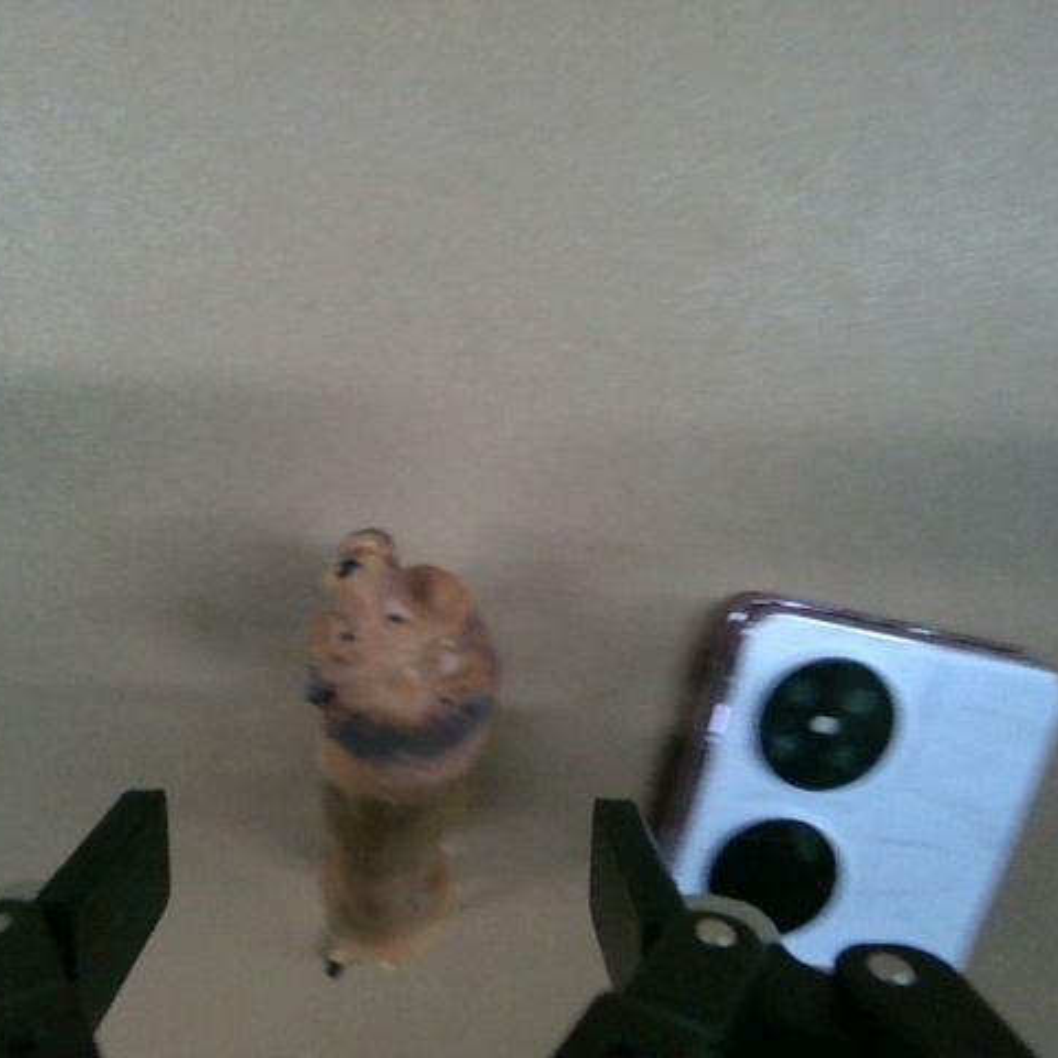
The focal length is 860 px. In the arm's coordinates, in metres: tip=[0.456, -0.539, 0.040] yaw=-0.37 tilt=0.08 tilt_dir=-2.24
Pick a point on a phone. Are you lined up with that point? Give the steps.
Phone: pixel (851, 787)
Going straight down, the gripper lands at: (380, 861)
Error right in the image ≈ 0.104 m
Error up in the image ≈ 0.000 m
Image right, in the arm's axes = (cos(yaw), sin(yaw)) = (cos(-0.37), sin(-0.37)) = (0.932, -0.362)
Image up, in the arm's axes = (-sin(yaw), cos(yaw)) = (0.362, 0.932)
Move = error right · image right + error up · image up = 0.104 · (0.932, -0.362) + 0.000 · (0.362, 0.932) = (0.097, -0.038) m
Target = tip + move = (0.456, -0.539) + (0.097, -0.038) = (0.553, -0.577) m
Distance to move = √(0.097² + (-0.038)²) = 0.104 m
Lined up (within 0.02 m)? 0.104 ≥ 0.02, so no
